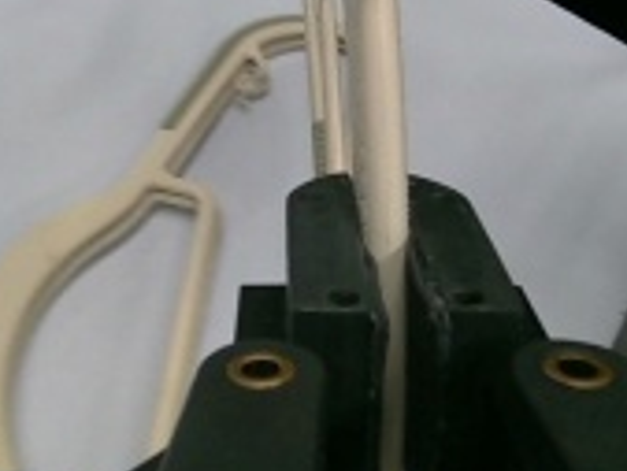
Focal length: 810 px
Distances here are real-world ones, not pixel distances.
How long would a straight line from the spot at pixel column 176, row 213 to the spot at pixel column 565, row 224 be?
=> 17.3 cm
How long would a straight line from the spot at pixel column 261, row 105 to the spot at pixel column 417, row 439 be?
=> 28.0 cm
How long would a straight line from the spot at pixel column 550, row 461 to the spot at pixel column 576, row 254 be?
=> 29.9 cm
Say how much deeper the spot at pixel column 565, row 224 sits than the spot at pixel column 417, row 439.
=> 27.2 cm
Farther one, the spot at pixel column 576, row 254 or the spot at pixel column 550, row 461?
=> The spot at pixel column 576, row 254
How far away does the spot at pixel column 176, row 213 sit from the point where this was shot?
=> 30.4 cm
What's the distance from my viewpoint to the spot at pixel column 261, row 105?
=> 35.5 cm
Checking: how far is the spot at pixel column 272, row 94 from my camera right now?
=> 36.2 cm
